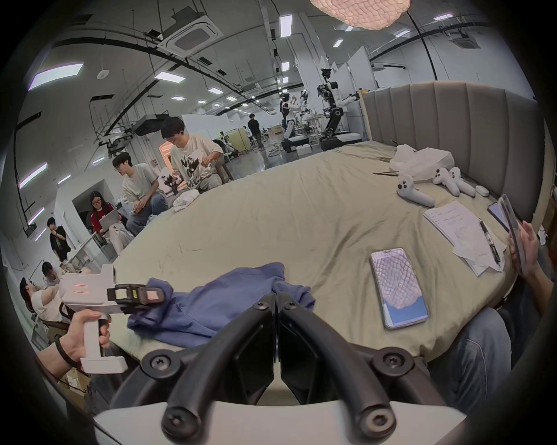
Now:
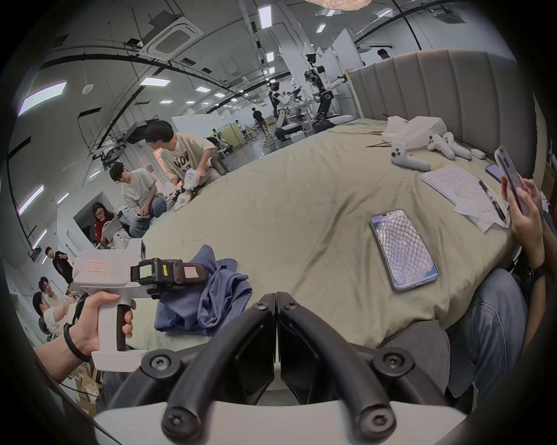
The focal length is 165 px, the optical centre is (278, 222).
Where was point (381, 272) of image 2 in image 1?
[375, 309]
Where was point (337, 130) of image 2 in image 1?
[345, 150]
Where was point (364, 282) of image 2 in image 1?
[358, 317]
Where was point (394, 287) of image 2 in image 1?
[385, 325]
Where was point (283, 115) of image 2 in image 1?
[291, 126]
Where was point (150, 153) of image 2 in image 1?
[156, 147]
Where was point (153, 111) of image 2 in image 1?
[164, 106]
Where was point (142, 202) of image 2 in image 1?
[142, 197]
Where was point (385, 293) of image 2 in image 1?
[377, 329]
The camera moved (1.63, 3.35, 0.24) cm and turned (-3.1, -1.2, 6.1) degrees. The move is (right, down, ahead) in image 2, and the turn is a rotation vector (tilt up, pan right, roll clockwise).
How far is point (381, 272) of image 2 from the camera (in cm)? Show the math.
In image 1: (375, 309)
Lens distortion: too large to triangulate
Depth by eye: about 20.2 cm
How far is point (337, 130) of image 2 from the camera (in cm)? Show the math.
In image 1: (345, 150)
Lens distortion: too large to triangulate
Depth by eye: about 88.1 cm
